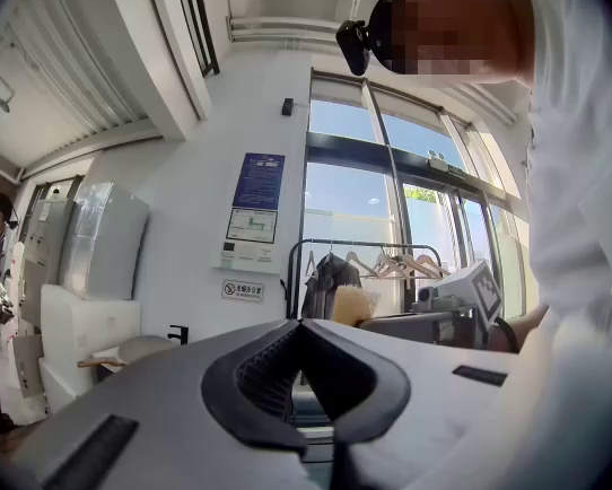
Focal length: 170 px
**From where this photo was taken, how far away is the surface at (x=283, y=226)?
a. 1.05 m
b. 0.50 m
c. 0.23 m
d. 2.21 m**
a.

**Estimate the distance from the camera to the surface at (x=184, y=245).
a. 0.66 m
b. 0.98 m**
b.

**From the camera's point of view, is the surface at (x=351, y=132) more than 0.78 m away?
a. Yes
b. No**
a.

